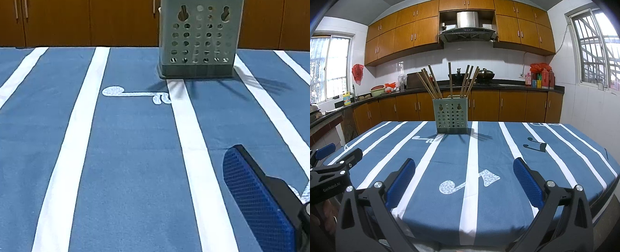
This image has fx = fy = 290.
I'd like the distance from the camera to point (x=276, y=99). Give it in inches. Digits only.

16.7

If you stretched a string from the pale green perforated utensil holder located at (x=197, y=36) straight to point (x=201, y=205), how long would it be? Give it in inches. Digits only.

10.9

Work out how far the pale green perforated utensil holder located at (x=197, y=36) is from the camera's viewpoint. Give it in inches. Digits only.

17.2

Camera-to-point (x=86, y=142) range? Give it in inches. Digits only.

12.5

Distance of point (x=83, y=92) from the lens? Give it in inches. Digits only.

16.3

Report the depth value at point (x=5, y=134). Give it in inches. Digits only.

12.3

